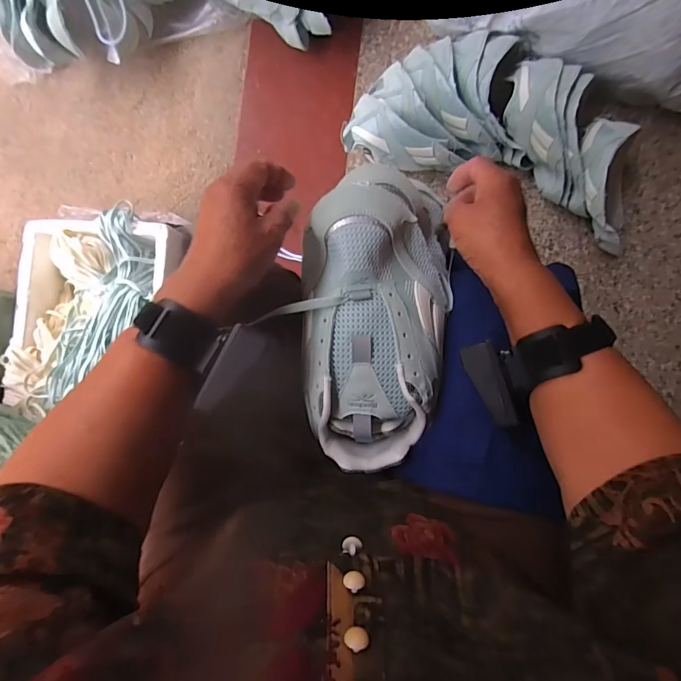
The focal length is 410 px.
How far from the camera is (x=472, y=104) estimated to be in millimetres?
691

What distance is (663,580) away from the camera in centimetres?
20.6

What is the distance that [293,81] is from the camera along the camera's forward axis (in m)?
0.82

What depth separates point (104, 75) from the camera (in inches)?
34.37

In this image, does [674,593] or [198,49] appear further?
[198,49]

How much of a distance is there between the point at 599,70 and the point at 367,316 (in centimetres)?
73.0

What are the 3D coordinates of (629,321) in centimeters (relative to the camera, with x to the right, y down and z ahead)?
(55.4, -3.6, 79.5)

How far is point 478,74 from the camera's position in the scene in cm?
67.5

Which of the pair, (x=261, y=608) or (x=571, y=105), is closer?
(x=261, y=608)

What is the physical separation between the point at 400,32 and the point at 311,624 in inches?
39.00

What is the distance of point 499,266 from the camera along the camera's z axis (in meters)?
0.32

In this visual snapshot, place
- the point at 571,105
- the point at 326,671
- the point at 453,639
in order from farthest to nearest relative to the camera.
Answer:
1. the point at 571,105
2. the point at 453,639
3. the point at 326,671

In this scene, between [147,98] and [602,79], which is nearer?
[602,79]

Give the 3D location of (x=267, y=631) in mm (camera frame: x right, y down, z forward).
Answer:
(-32, 130, 185)

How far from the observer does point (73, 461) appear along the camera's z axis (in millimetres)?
245

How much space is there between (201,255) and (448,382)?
0.23m

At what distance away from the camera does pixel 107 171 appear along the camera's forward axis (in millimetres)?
867

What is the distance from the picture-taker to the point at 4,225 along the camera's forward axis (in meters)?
0.89

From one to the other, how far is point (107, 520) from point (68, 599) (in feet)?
0.17

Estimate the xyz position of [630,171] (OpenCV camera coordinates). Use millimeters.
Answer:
(566, -329, 809)

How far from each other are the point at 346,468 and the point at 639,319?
72.3 cm

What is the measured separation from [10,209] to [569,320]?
42.95 inches

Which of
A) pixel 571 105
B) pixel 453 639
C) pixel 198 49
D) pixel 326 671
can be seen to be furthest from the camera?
pixel 198 49
